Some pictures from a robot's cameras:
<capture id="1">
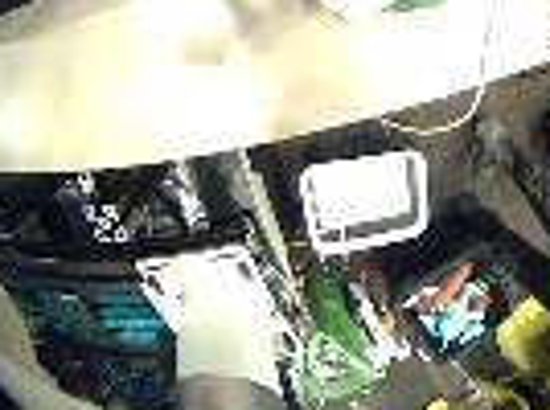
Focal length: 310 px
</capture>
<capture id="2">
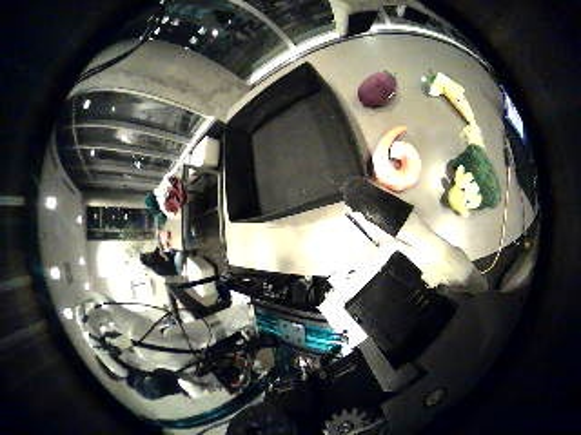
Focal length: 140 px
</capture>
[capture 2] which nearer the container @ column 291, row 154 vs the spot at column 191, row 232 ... the container @ column 291, row 154
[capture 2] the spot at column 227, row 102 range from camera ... 1.16 metres
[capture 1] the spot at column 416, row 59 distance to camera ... 0.33 metres
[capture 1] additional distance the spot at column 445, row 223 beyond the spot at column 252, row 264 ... 0.91 metres
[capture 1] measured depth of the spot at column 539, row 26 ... 0.30 metres
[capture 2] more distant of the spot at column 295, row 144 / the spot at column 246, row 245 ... the spot at column 246, row 245
